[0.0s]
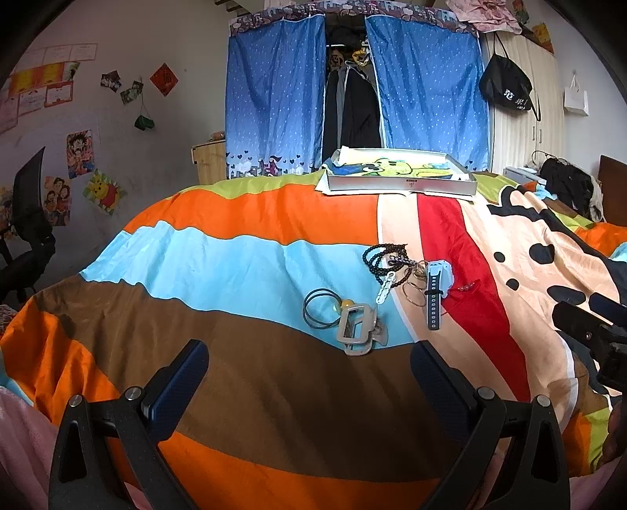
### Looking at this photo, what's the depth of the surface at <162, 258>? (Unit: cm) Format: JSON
{"estimate_cm": 40.8}

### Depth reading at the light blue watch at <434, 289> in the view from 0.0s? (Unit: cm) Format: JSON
{"estimate_cm": 30.1}

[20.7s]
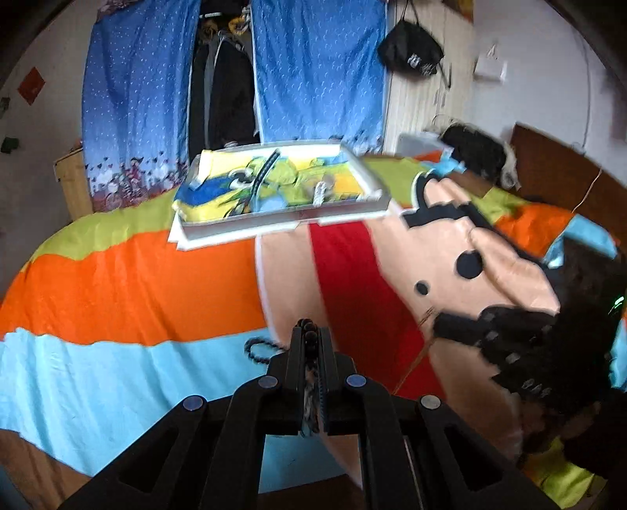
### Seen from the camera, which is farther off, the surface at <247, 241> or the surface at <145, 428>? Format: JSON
{"estimate": "surface at <247, 241>"}

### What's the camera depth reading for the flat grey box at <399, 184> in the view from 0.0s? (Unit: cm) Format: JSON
{"estimate_cm": 46.7}

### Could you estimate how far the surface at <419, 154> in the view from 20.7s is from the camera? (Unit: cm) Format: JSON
{"estimate_cm": 106.6}

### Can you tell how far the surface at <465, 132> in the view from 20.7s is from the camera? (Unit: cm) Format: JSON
{"estimate_cm": 90.3}

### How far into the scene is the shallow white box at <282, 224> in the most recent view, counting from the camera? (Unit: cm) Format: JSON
{"estimate_cm": 36.8}

